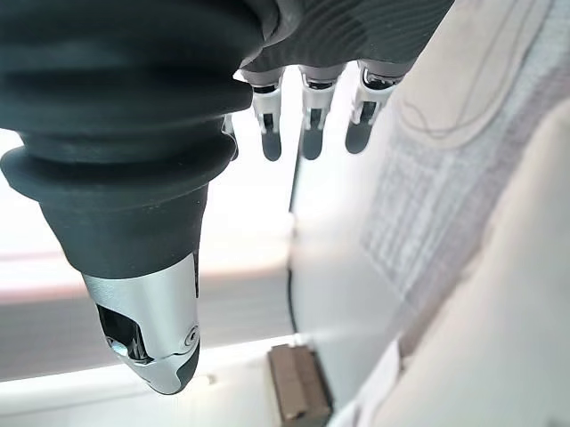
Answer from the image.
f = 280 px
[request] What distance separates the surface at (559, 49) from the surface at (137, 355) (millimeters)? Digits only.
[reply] 857
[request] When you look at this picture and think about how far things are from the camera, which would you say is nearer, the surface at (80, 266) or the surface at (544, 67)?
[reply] surface at (80, 266)
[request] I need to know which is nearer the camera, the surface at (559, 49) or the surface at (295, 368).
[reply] surface at (559, 49)
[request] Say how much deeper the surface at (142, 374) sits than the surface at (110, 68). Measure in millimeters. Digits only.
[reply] 59
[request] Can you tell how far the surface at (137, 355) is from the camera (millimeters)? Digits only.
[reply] 97
